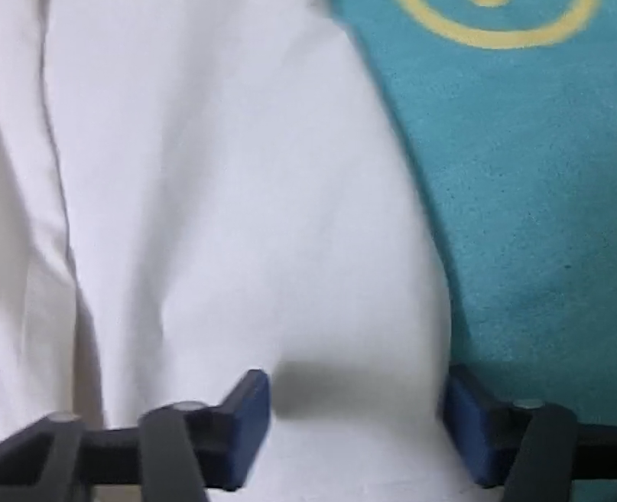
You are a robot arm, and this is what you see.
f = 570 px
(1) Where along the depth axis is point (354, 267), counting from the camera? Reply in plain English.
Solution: The estimated depth of point (354, 267) from the camera is 17.4 centimeters.
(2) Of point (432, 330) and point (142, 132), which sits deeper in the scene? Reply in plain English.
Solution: Looking at point (432, 330) and point (142, 132), the one further back is point (142, 132).
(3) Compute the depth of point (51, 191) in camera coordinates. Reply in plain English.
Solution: The z-distance from the camera to point (51, 191) is 23.5 centimeters.
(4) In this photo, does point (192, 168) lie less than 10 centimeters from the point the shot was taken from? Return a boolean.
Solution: False
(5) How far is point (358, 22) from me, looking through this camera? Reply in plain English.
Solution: Point (358, 22) appears at a camera distance of 19.7 centimeters.
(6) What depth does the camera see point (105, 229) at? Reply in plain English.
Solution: Relative to the camera, point (105, 229) sits at a depth of 21.1 centimeters.
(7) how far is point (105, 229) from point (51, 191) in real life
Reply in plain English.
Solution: Taking depth into account, point (51, 191) and point (105, 229) are 4.7 centimeters apart.
